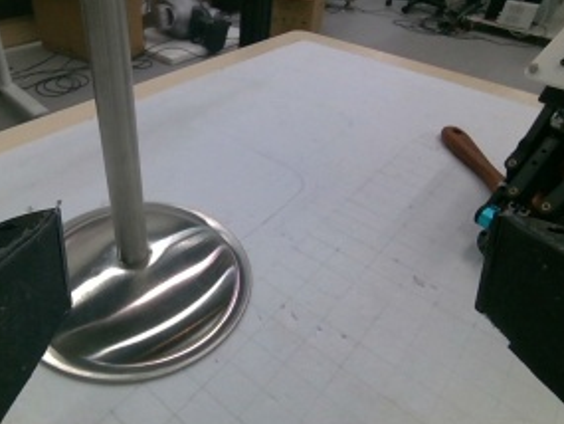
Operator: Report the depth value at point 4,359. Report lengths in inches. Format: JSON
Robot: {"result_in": 2.4}
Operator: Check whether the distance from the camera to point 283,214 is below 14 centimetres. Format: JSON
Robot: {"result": false}
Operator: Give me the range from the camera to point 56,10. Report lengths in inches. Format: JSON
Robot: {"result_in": 79.1}
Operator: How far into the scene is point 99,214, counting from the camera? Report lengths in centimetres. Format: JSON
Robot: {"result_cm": 30.1}
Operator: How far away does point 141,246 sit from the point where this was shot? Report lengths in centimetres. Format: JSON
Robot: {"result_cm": 26.0}
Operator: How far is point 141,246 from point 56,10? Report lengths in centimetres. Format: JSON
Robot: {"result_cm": 228.3}
